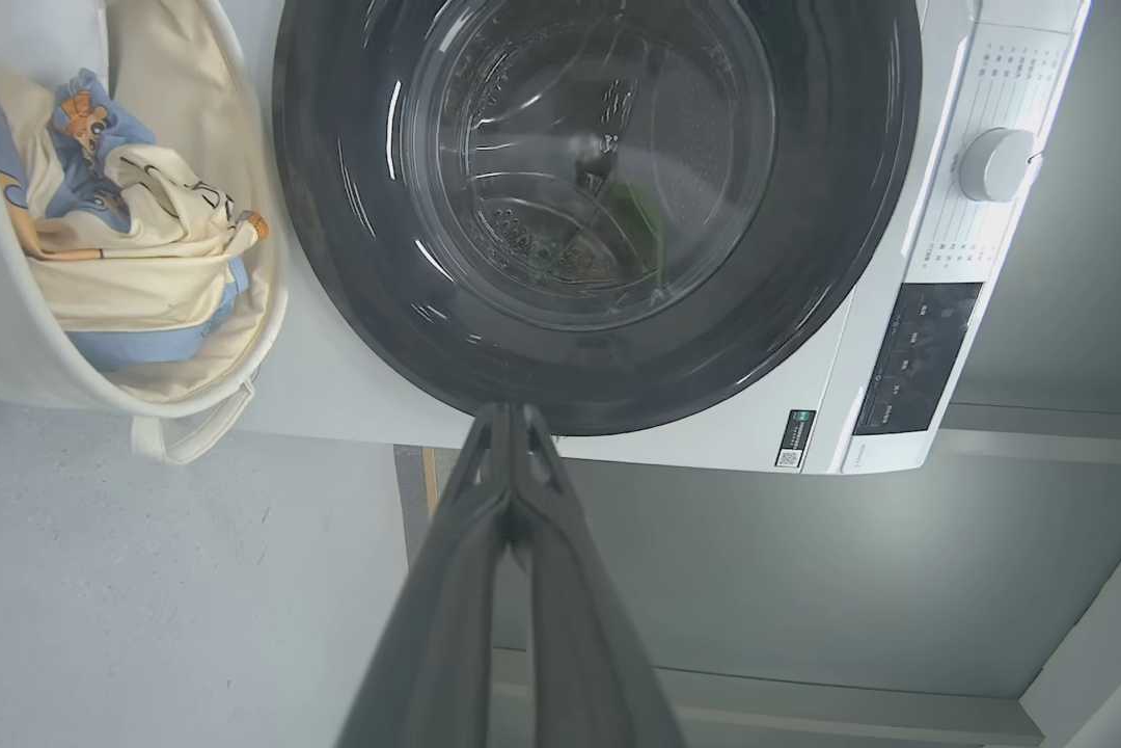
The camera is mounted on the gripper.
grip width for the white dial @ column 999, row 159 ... 5.4 centimetres
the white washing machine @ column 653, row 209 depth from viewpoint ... 46.0 centimetres
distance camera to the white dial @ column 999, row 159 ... 38.2 centimetres
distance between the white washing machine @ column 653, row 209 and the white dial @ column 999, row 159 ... 27.1 centimetres
